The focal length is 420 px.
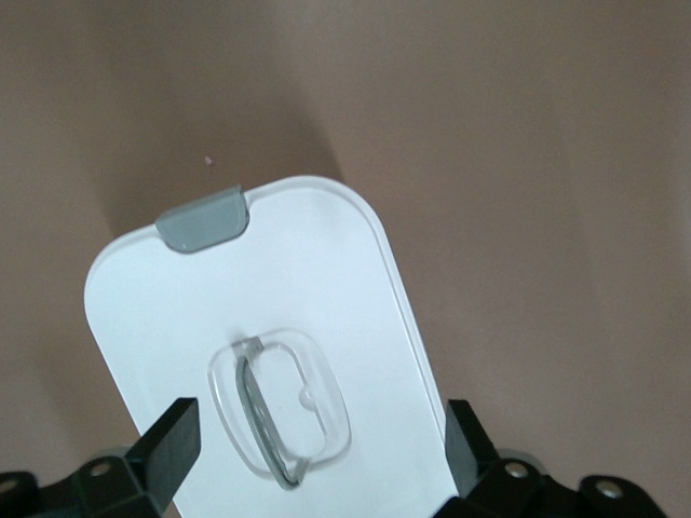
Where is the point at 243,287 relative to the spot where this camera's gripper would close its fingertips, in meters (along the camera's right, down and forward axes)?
(-0.066, -0.045, 0.140)

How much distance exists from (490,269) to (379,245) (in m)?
0.21

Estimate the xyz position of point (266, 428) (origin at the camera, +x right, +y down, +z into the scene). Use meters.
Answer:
(-0.063, 0.125, 0.316)

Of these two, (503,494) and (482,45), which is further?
(482,45)

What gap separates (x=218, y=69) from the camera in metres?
0.42

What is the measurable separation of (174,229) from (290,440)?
187 millimetres

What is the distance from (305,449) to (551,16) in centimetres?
46.8

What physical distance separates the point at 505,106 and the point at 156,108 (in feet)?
1.19

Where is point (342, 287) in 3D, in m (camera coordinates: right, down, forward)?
(-0.004, 0.017, 0.305)

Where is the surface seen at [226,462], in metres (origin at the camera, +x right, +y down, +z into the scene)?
(-0.099, 0.161, 0.336)

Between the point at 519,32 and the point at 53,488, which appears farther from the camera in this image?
the point at 519,32

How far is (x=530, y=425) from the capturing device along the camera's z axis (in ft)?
1.64

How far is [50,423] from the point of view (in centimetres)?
49.6

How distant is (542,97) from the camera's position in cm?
42.8

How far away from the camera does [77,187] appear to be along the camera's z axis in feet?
1.46

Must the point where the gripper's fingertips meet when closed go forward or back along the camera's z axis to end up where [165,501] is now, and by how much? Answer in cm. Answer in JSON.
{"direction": "back", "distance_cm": 4.2}

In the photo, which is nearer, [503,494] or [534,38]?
[503,494]

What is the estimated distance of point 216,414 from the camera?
12.87 inches

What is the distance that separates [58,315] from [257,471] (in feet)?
1.01

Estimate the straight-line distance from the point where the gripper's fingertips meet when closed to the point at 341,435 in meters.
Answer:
0.18

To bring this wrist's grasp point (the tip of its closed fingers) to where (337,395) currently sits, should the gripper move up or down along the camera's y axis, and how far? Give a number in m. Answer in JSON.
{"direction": "down", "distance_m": 0.040}

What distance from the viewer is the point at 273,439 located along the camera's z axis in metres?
0.32

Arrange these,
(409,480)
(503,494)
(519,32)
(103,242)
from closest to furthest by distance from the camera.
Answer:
(503,494) → (409,480) → (519,32) → (103,242)

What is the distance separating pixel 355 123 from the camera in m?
0.43

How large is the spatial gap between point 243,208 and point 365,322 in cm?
12.0

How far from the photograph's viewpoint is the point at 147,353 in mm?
315

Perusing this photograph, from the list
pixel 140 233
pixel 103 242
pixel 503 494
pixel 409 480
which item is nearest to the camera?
pixel 503 494
